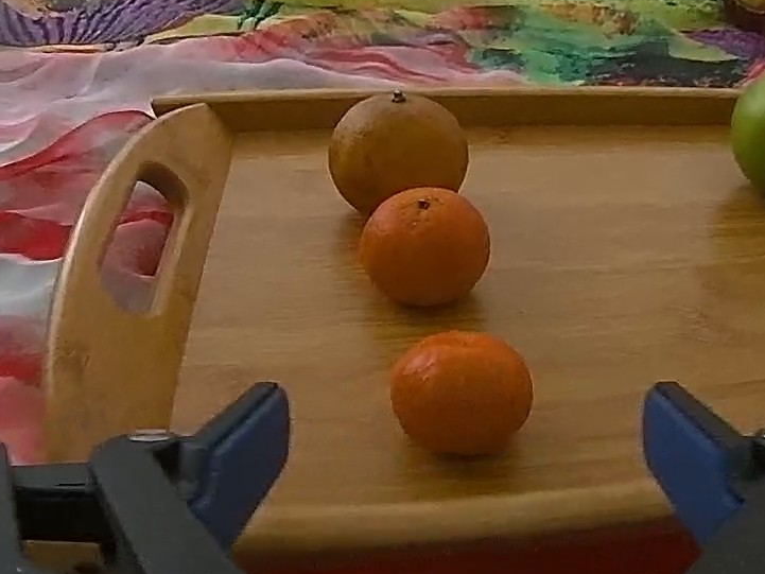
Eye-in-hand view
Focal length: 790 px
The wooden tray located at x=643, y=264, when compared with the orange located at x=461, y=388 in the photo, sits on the right.
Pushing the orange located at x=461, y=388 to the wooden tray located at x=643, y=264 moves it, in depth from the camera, farther
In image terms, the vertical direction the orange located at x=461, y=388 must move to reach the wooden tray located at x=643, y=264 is up.
